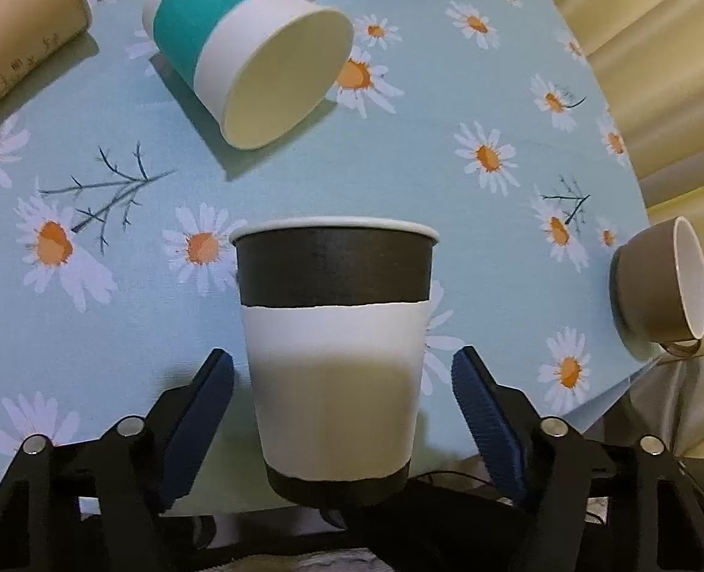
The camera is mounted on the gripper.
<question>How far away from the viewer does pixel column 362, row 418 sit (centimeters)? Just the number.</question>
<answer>10.4</answer>
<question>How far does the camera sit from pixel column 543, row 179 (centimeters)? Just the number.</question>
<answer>23.8</answer>
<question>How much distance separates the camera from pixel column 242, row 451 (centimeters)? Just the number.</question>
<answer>14.4</answer>
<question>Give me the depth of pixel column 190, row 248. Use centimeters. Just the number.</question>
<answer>15.0</answer>
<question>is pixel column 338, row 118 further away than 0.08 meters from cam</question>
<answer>Yes.</answer>
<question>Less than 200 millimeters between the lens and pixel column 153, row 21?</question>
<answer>Yes.</answer>
